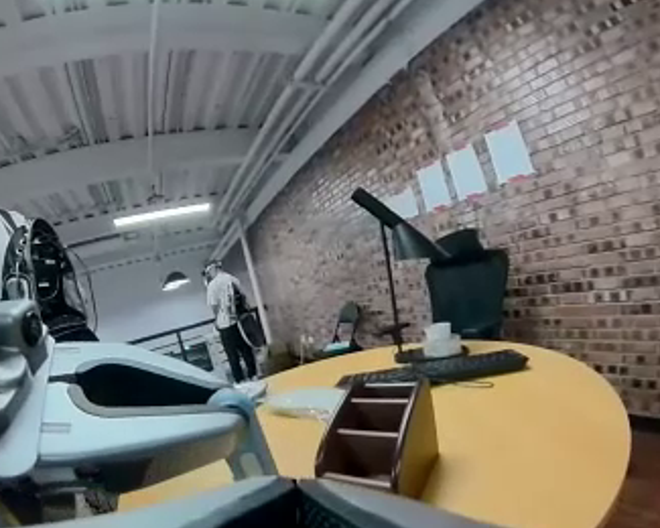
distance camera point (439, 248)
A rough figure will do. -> 0.84m
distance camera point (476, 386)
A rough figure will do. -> 0.56m
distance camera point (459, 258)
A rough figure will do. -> 1.65m
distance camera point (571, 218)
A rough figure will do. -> 1.38m
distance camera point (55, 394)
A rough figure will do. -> 0.10m
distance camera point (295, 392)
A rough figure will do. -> 0.69m
